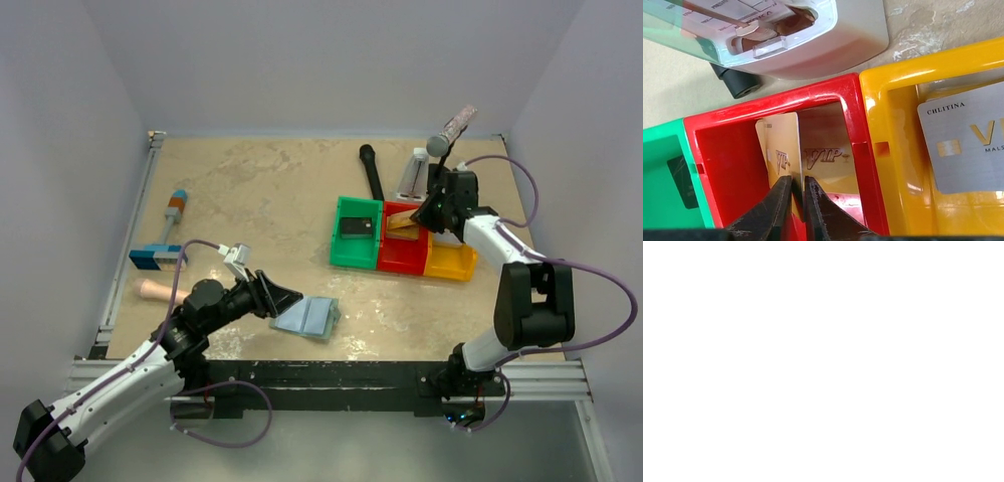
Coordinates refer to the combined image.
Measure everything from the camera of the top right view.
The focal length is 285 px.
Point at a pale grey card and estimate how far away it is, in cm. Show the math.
Pixel: (974, 144)
Opposite edges: (970, 89), (975, 191)
Size in pixels = sqrt((975 - 970)^2 + (191 - 89)^2) = 102 px
True size ≈ 5.4 cm
Distance from the camera = focal length * true size / size in pixels = 285 * 5.4 / 102 = 15.1 cm
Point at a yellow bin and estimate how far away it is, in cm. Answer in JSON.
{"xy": [902, 79], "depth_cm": 11.3}
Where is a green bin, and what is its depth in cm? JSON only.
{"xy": [643, 180], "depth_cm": 26.4}
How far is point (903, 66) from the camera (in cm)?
11.2
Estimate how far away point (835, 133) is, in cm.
18.1
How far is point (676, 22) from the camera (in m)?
0.13
